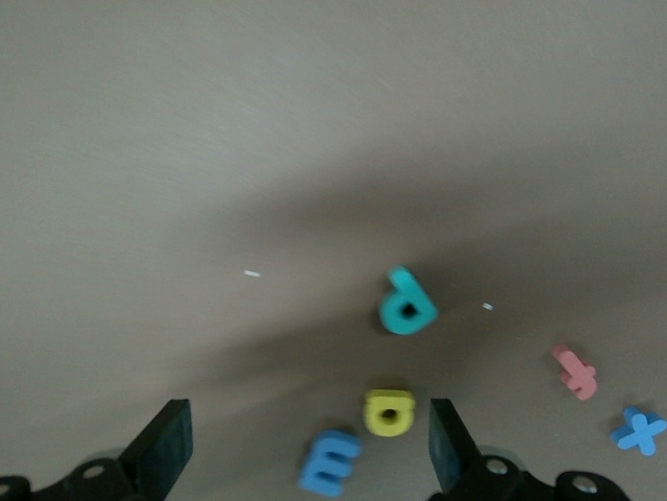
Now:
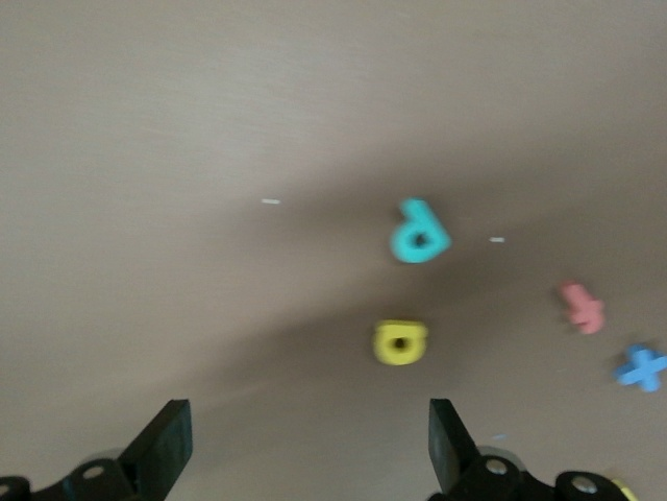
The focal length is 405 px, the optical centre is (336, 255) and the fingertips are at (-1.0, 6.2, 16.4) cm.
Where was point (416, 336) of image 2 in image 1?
[404, 407]
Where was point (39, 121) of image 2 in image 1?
out of view
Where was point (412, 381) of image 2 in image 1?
[402, 449]
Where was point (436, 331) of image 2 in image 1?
[424, 400]
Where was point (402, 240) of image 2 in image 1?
[390, 311]
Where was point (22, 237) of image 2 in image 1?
out of view
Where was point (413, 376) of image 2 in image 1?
[403, 444]
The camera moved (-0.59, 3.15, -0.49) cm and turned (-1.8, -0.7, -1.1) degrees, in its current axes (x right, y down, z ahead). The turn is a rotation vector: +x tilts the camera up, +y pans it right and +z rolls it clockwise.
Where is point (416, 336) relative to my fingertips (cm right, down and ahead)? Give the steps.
Match in image 1: (404, 407)
Lens distortion: small
Corrected for the turn = (404, 407) rotated by (1.8, 0.7, 1.1) degrees = (406, 394)
Parallax in y = 394 - 336 = 58 px
Pixels from centre = 394 - 255 = 139 px
Depth = (focal length * move down - pixels from centre * move ahead) / parallax = (405 * 3.15 - 139 * (-0.49)) / 58 = (1275.75 - (-68.11)) / 58 = 1343.86 / 58 = 23.2 cm
Right of the camera = (x - centre x) * depth / focal length = (416 - 336) * 23.2 / 405 = 4.6 cm
Down from the camera = (y - centre y) * depth / focal length = (336 - 255) * 23.2 / 405 = 4.6 cm
From the fingertips = (right, down, depth) - fingertips = (4.6, 4.6, 23.2) - (-1.0, 6.2, 16.4) = (5.6, -1.6, 6.8) cm
Between the fingers? no
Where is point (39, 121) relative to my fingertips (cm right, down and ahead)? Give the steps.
Match in image 1: out of view, so can't triangulate
Depth: about 20.0 cm
Right of the camera: about -14.9 cm
Down from the camera: about -6.7 cm
From the fingertips = (right, down, depth) - fingertips = (-14.9, -6.7, 20.0) - (-1.0, 6.2, 16.4) = (-13.9, -12.9, 3.6) cm
Between the fingers? no
